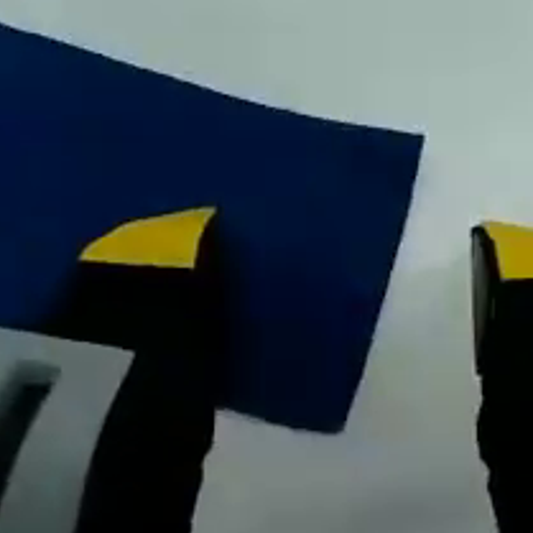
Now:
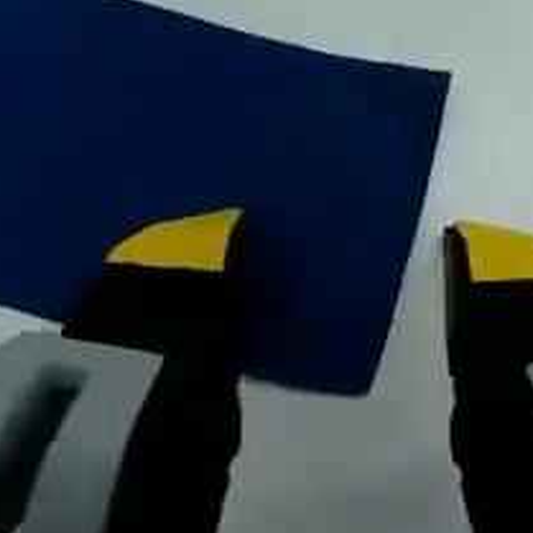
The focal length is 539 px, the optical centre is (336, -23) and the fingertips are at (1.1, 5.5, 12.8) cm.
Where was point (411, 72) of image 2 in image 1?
[387, 134]
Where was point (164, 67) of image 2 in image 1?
[156, 122]
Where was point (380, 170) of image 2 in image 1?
[355, 216]
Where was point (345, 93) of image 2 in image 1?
[324, 151]
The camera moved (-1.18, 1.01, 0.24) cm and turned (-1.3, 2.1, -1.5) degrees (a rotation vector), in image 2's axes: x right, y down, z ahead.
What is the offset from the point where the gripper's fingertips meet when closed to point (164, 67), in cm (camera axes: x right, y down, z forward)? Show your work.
Match in image 1: (156, 122)
Lens distortion: too large to triangulate
Depth by eye ≈ 14.8 cm
Right of the camera ≈ -4.9 cm
Down from the camera ≈ 2.6 cm
Offset = (right, down, depth) - fingertips = (-4.9, 2.6, 14.8) - (1.1, 5.5, 12.8) = (-6.0, -2.9, 2.0) cm
Between the fingers? no
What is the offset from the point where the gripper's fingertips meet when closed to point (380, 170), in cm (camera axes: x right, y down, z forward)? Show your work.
Match in image 1: (355, 216)
Lens distortion: significant, but it mostly cancels in the depth
Without the rotation = (355, 216) rotated by (1.3, -2.1, 1.5) degrees = (329, 202)
Parallax in x = 329 - 380 = -51 px
Pixels from centre = 329 - 336 = -7 px
Depth = (focal length · move right - pixels from centre · move ahead) / parallax = (539 · (-1.18) - (-7) · 0.24) / (-51) = (-636.02 - (-1.68)) / (-51) = -634.34 / (-51) = 12.4 cm
Right of the camera ≈ 1.1 cm
Down from the camera ≈ 4.7 cm
Offset = (right, down, depth) - fingertips = (1.1, 4.7, 12.4) - (1.1, 5.5, 12.8) = (0.0, -0.8, -0.4) cm
Between the fingers? yes
